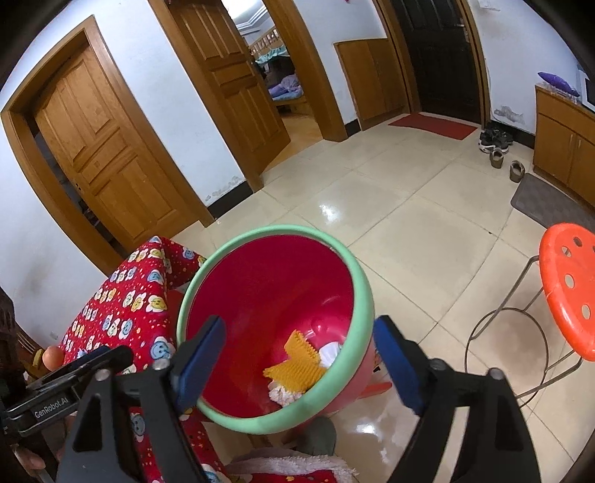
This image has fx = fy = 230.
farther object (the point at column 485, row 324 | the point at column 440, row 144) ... point at column 440, row 144
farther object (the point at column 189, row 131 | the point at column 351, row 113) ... point at column 351, row 113
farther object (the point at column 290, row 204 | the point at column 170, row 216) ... point at column 170, row 216
